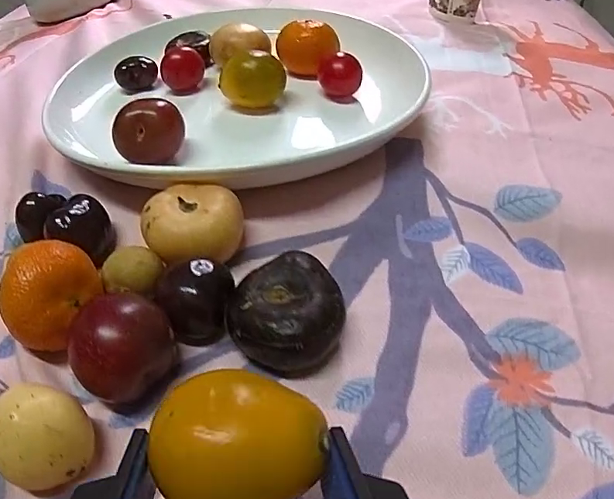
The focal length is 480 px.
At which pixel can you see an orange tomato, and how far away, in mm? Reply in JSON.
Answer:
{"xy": [237, 445], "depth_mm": 92}

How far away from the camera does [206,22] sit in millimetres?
380

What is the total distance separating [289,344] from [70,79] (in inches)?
10.81

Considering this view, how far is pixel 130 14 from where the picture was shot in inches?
20.20

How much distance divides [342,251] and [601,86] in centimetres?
32.1

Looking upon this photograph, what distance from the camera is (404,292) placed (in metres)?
0.205

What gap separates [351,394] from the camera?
0.169 m

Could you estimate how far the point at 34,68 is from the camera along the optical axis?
0.414m

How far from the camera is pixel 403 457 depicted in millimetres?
150

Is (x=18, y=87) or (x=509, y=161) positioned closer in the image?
(x=509, y=161)

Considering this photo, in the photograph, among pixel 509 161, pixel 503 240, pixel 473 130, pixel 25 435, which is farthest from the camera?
pixel 473 130

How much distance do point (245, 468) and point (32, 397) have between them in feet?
0.282

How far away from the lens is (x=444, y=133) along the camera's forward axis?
0.292 m

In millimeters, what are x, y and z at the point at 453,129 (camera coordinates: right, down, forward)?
(97, -80, 296)

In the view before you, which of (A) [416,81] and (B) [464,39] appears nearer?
(A) [416,81]

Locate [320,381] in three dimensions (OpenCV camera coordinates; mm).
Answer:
(5, 49, 173)

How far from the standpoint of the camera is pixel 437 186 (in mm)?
250

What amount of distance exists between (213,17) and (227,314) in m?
0.315
